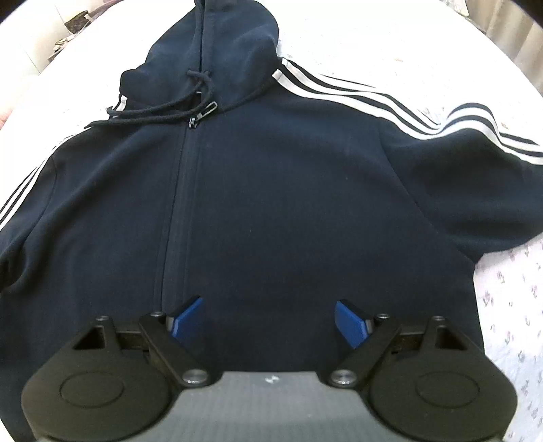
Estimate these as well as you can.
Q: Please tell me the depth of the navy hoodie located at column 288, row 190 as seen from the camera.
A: ~7.7 inches
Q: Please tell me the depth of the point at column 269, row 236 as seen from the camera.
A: ~7.2 inches
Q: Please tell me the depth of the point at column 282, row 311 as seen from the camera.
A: ~6.5 inches
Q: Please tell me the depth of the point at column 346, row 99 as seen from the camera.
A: ~8.9 inches
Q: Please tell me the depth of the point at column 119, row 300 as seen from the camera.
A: ~6.7 inches
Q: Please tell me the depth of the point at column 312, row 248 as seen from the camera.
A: ~7.0 inches
